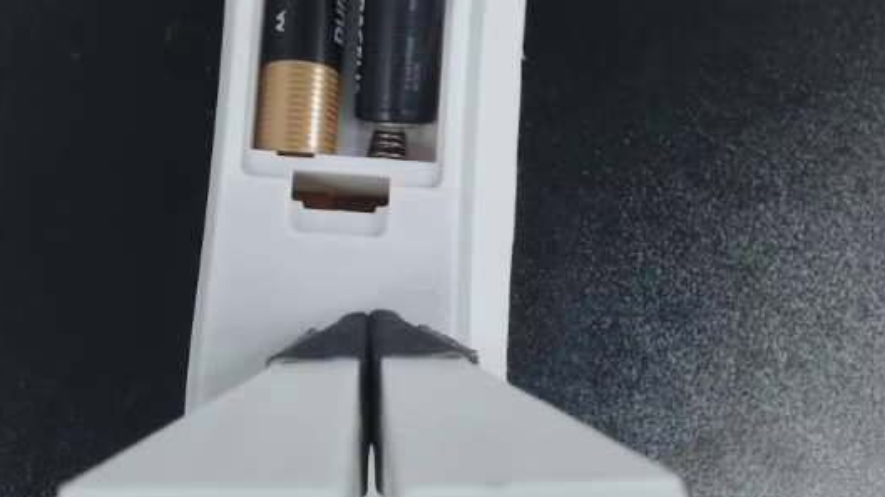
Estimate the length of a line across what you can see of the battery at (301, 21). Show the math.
True span ≈ 1.4 cm
Edge pixels: (265, 19), (346, 25)
Span in the image = √((346 - 265)² + (25 - 19)²) = 81 px
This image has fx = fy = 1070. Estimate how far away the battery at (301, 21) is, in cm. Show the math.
Distance from the camera = focal length · true span / span in the image = 1070 · 1.4 / 81 = 18.5 cm
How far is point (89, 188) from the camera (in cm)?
19.4
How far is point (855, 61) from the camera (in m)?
0.199
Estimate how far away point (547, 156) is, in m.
0.196
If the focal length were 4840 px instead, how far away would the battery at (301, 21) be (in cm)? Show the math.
Distance from the camera = focal length · true span / span in the image = 4840 · 1.4 / 81 = 83.7 cm
